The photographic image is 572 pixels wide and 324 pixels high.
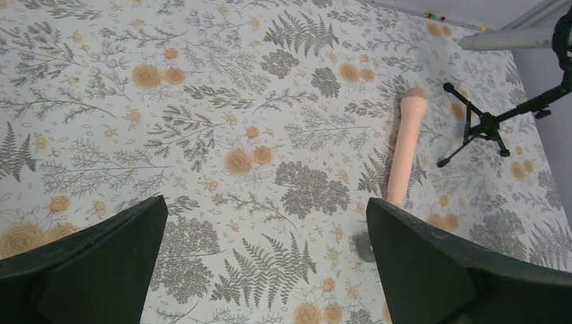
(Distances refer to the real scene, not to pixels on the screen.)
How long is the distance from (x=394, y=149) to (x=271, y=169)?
230 mm

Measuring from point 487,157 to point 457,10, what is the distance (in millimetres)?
360

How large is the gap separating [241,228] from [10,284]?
422 millimetres

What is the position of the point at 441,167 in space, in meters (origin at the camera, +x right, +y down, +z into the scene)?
(0.292, 0.010, 0.662)

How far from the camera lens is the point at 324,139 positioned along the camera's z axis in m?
0.58

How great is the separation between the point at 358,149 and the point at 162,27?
37.5 centimetres

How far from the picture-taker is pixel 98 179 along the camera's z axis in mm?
422

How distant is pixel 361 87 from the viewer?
648 millimetres

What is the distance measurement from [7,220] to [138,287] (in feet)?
1.20

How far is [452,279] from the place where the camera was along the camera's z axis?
0.266ft

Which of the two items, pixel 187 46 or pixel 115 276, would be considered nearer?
pixel 115 276

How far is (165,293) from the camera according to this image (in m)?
0.41

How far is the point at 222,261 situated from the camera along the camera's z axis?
1.480 feet

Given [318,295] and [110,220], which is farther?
[318,295]

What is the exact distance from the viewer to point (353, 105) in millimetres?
624

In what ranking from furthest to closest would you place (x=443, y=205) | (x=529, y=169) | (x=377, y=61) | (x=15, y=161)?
(x=529, y=169)
(x=377, y=61)
(x=443, y=205)
(x=15, y=161)

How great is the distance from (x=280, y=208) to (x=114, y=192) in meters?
0.23

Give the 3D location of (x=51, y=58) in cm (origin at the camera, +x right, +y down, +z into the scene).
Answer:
(-31.6, -14.0, 44.4)

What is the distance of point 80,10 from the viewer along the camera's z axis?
0.48 m

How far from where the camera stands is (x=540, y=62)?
2.801 ft

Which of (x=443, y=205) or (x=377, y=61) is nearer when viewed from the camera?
(x=443, y=205)

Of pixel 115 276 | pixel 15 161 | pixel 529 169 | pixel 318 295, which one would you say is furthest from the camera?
pixel 529 169

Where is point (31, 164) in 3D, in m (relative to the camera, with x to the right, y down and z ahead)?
(-0.307, 0.002, 0.397)
